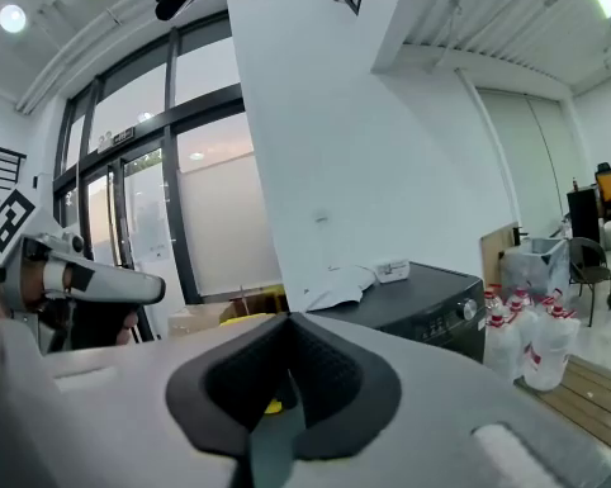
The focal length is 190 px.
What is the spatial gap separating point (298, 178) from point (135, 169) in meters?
1.93

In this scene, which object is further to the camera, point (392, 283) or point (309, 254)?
point (309, 254)

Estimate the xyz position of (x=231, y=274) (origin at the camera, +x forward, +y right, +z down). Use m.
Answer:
(1.693, -0.677, 0.290)

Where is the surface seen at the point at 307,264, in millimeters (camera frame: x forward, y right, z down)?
(1377, 14, 145)

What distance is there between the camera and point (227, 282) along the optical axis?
1701 millimetres

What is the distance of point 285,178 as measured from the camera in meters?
1.33

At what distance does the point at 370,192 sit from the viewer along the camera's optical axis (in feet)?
4.42

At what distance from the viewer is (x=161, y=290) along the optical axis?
0.14 metres

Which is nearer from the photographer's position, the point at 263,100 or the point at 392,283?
the point at 392,283

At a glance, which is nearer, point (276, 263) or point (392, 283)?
point (392, 283)

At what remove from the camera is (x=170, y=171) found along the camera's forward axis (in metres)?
1.58

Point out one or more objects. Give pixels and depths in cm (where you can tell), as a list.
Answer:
- white cloth (340, 280): 72.6 cm
- washer (431, 298): 54.6 cm
- knob (469, 311)

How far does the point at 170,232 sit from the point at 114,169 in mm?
1214

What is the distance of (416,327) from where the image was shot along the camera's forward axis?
1.645 feet

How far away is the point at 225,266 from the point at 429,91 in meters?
2.54

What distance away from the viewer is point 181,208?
164.8cm

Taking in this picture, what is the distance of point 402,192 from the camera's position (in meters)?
1.35

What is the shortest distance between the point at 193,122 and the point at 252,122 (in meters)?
0.87
